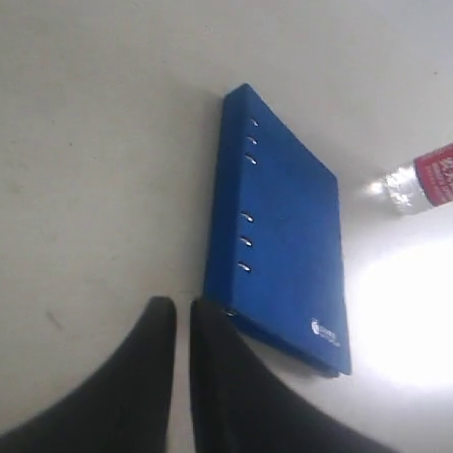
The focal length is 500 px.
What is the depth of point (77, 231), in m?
0.262
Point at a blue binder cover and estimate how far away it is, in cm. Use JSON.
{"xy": [273, 273], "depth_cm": 32.8}
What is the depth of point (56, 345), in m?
0.230
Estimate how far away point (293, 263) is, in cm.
34.9
